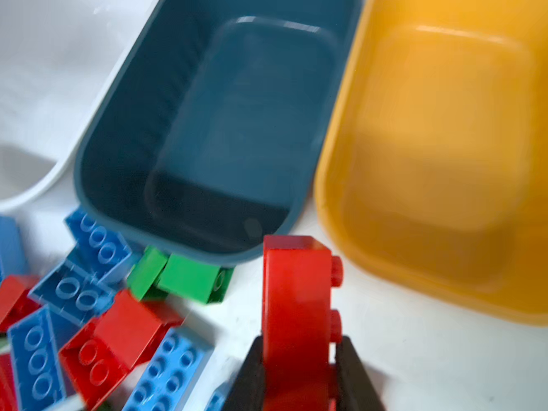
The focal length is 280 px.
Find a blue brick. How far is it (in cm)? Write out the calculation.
Pixel: (152, 409)
Edge pixels: (142, 375), (186, 400)
Apparent size = √((186 - 142)² + (400 - 375)²) = 51 px
Physical size ≈ 3.4 cm
Depth = focal length · physical size / apparent size = 280 · 3.4 / 51 = 18.7 cm
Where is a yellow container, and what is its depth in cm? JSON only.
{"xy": [467, 188], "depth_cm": 22.1}
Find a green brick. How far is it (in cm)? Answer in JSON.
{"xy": [196, 281], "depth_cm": 19.4}
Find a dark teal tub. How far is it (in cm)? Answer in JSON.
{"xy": [196, 158], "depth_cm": 25.3}
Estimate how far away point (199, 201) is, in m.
0.24
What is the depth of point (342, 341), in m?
0.09
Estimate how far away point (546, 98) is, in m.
0.22
